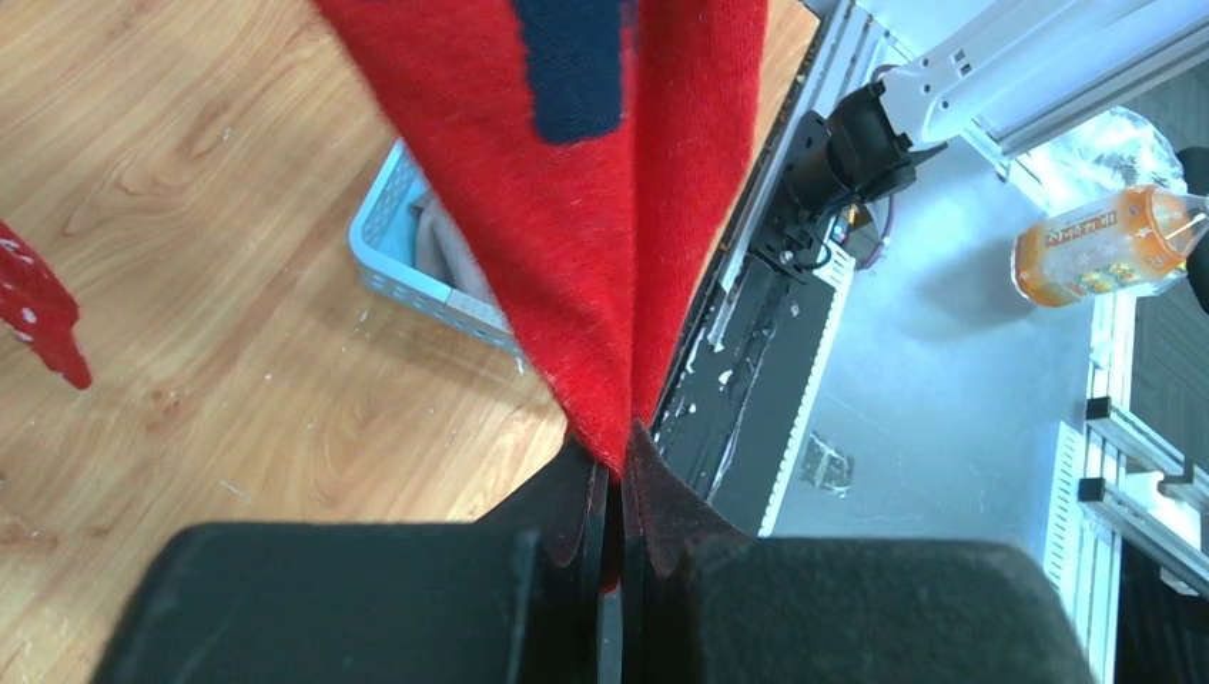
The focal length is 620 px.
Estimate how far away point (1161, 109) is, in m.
2.787
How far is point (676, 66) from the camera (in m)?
0.088
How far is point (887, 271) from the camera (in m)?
0.655
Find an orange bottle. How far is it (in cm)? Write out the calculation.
Location: (1114, 245)
Edge pixels: (1099, 200), (1120, 288)
Span in the image = sqrt((1120 - 1099)^2 + (288 - 200)^2) = 90 px
True span: about 9.9 cm
Depth = focal length * true span / span in the image = 620 * 9.9 / 90 = 68.2 cm
